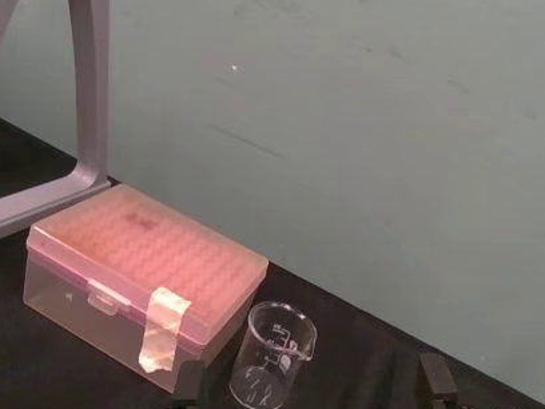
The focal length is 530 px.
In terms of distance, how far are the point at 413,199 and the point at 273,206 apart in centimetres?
18.8

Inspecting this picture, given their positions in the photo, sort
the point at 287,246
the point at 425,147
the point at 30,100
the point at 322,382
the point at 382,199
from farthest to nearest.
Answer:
the point at 30,100, the point at 287,246, the point at 382,199, the point at 425,147, the point at 322,382

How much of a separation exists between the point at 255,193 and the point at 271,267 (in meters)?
0.32

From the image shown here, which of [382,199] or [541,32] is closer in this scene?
[541,32]

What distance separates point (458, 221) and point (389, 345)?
0.30 m

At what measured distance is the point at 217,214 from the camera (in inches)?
29.87

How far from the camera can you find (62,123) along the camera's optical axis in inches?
31.86

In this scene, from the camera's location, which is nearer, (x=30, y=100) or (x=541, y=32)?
(x=541, y=32)

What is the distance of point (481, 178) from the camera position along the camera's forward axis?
0.60 metres

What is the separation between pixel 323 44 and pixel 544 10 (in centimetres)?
23.7

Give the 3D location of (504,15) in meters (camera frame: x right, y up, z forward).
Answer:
(0.243, 0.198, 0.538)

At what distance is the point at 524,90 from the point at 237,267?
40.9 centimetres

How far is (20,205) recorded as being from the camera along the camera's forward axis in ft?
1.18

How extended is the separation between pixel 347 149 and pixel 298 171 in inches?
2.92

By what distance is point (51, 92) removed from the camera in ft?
2.62

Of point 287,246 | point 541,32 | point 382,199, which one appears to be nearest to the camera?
point 541,32

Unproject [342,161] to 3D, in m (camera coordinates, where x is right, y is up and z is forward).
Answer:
(0.088, 0.055, 0.659)

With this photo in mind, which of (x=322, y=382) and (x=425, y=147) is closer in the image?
(x=322, y=382)

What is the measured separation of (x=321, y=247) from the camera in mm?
711

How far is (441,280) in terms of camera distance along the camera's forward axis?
2.167 ft

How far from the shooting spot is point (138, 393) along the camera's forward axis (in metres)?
0.28

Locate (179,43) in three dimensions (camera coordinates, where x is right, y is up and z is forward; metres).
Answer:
(-0.122, 0.213, 0.690)

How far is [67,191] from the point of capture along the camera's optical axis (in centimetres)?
39.1
